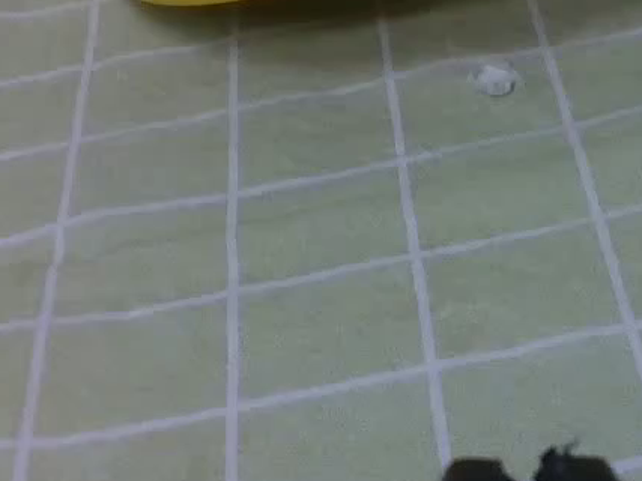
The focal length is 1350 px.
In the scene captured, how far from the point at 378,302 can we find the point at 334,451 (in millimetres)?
45

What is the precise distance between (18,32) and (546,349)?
0.244m

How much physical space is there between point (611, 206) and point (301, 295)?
0.082 metres

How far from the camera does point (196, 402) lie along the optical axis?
32.6 centimetres

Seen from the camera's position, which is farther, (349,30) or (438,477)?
(349,30)

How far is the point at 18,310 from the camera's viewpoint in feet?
1.197

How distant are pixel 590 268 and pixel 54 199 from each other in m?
0.159

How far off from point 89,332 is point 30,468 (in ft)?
0.137

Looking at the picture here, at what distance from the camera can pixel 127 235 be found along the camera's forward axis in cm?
37.8

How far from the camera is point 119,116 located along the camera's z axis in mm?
422

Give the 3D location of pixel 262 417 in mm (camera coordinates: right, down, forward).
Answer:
(-13, 41, 316)

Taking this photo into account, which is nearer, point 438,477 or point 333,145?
point 438,477

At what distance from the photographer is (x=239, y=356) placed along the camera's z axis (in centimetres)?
33.3

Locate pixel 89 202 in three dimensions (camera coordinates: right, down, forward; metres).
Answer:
(-0.064, -0.011, 0.393)

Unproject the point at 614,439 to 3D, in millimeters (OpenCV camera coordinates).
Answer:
(63, 43, 287)

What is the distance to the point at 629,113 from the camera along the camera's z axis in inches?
14.39

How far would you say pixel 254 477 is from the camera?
0.304m

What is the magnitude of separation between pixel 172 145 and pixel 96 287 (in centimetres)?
5.8

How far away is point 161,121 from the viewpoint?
0.414m

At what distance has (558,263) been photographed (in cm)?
32.9
